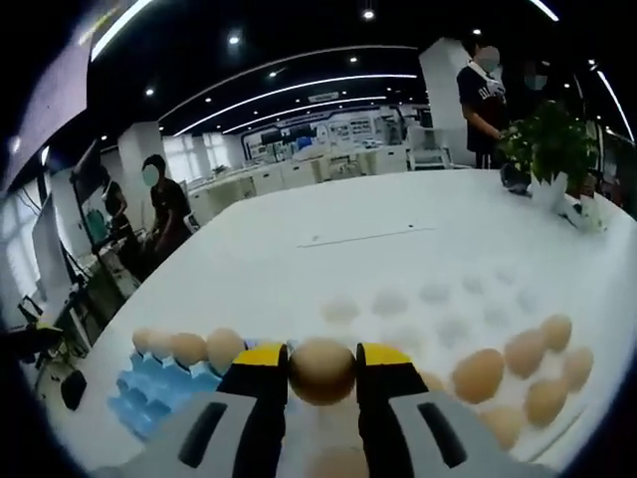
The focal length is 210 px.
The range from the camera to point (418,234) is 14.7 in.
The Euclidean distance from point (357,229) to point (418,234) measures 5.1 in.
Taking depth into account, point (376,280) and point (496,185) are 27.5 in apart.
The distance between the lens and point (496,185) is 22.2 in.
Point (308,425) lies at a distance from point (351,222) of about 16.7 in.
The range from the camera to point (308,425) is 4.3 in.
